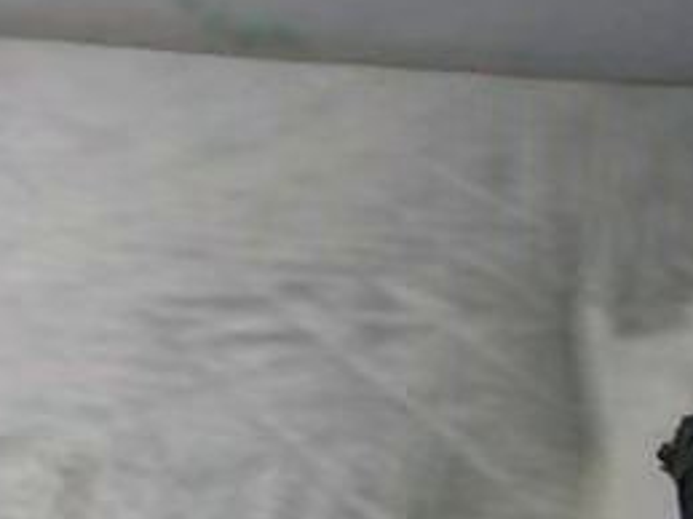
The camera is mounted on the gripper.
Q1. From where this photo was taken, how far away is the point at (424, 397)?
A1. 793 millimetres

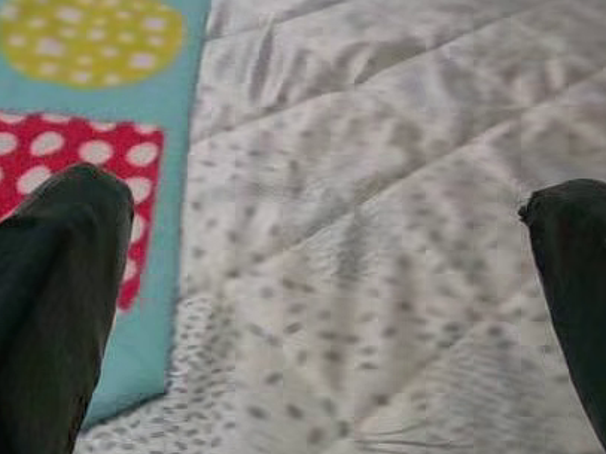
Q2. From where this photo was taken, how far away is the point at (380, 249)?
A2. 345 millimetres

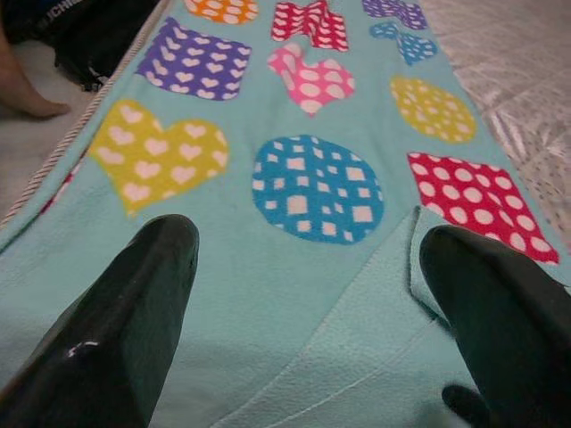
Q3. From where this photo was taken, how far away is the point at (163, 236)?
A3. 83 millimetres

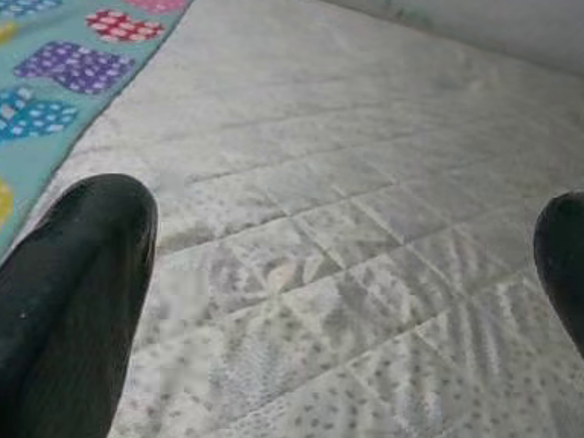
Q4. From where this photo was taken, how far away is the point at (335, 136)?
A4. 919 millimetres

